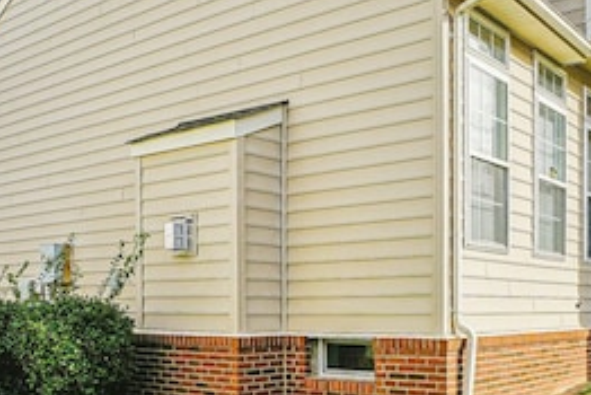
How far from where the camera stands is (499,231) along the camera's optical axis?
31.7 ft

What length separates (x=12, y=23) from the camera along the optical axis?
14.3 m

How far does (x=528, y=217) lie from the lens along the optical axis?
33.7 feet

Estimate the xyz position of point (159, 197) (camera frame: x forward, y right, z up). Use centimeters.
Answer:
(1058, -139, 1)

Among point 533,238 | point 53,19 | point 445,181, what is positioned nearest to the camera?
point 445,181

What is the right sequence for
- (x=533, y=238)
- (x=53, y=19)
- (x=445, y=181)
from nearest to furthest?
(x=445, y=181) → (x=533, y=238) → (x=53, y=19)

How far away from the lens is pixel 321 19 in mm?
9747

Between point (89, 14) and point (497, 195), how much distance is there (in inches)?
240

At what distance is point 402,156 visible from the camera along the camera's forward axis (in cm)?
893

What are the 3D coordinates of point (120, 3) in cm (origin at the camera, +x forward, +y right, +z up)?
(1239, -213, 238)

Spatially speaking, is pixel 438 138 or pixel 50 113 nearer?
pixel 438 138

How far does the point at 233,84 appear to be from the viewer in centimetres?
1074

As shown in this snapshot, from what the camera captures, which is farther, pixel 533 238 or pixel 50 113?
pixel 50 113

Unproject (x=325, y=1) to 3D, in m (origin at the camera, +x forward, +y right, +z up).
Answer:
(9.71, 0.30, 1.91)

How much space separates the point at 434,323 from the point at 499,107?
2.32 metres

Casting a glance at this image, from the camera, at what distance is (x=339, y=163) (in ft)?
31.0

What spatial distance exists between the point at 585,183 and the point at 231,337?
483 cm

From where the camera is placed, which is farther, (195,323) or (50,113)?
(50,113)

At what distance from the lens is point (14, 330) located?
10.0 m

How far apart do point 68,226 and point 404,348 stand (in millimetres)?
5678

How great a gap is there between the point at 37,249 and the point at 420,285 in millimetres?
6580

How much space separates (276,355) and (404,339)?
1.45 metres

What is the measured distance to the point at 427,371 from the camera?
871 centimetres
